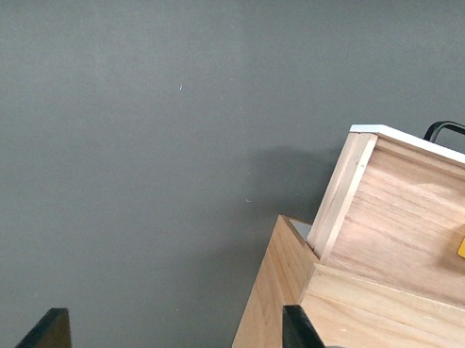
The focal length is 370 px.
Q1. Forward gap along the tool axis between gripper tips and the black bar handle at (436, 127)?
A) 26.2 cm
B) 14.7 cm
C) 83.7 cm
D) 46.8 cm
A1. A) 26.2 cm

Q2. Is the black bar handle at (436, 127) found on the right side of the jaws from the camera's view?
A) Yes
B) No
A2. A) Yes

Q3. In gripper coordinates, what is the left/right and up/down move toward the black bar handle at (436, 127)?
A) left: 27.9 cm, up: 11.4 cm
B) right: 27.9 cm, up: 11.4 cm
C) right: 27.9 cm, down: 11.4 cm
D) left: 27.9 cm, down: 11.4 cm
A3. B) right: 27.9 cm, up: 11.4 cm

